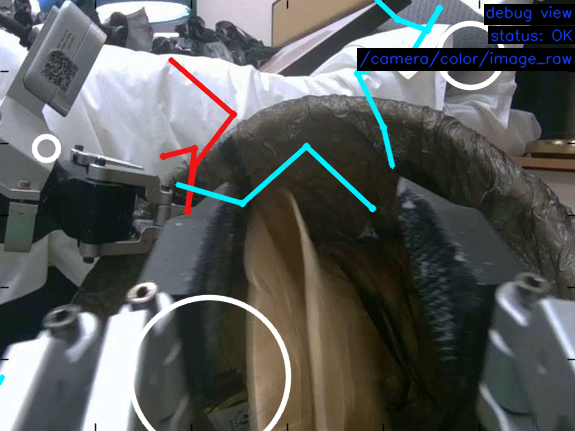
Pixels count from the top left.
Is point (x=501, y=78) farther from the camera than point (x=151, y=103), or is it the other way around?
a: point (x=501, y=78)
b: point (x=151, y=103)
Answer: a
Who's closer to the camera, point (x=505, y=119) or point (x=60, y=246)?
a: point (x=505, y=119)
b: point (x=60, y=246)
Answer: b
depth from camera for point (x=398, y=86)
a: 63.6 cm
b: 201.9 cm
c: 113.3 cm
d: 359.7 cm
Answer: a
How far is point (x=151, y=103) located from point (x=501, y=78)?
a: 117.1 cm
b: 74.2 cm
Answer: b
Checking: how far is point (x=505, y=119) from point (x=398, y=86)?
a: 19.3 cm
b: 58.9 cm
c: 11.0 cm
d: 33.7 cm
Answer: d
